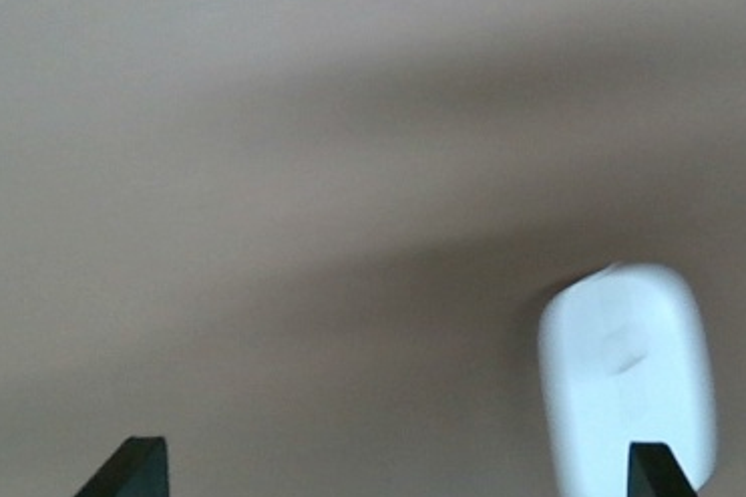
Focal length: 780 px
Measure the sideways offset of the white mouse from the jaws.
3.2 inches to the right
